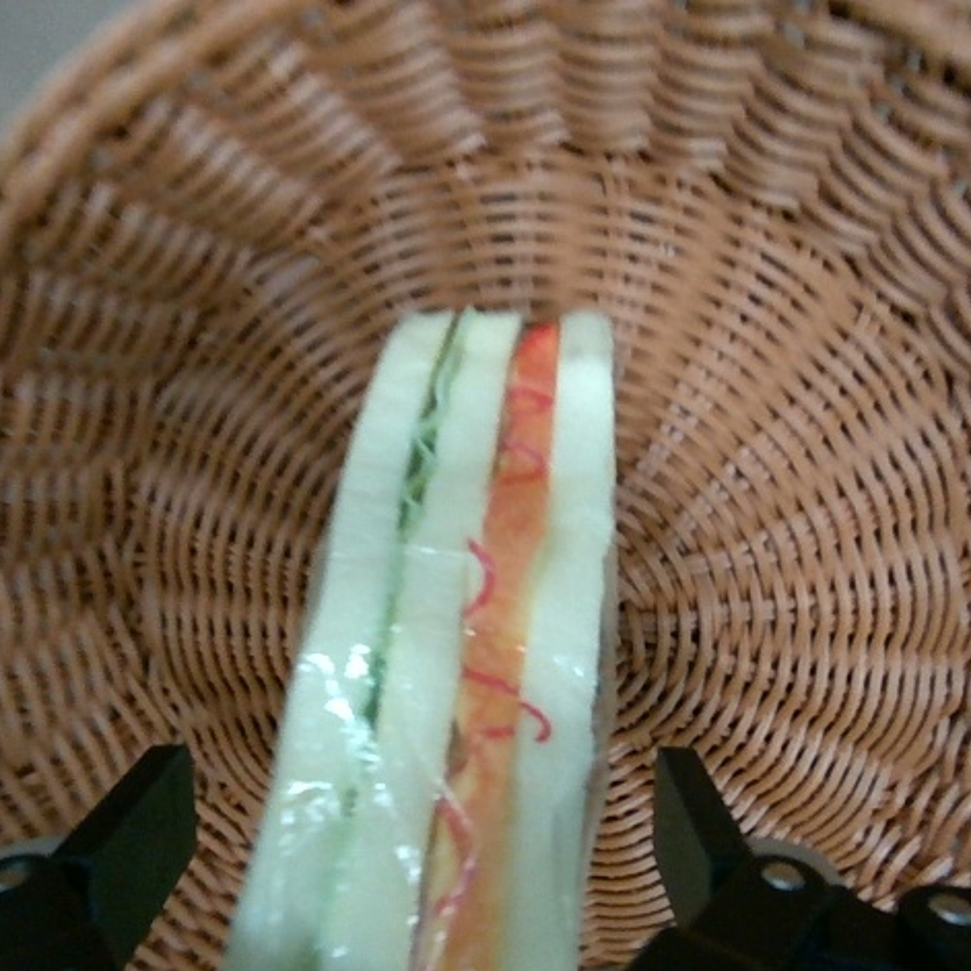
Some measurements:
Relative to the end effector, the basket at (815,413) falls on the right.
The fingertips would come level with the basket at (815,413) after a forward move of 32 mm.
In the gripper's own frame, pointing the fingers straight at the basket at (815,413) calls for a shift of 87 mm to the right and 69 mm up.
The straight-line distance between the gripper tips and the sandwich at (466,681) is 42 mm.
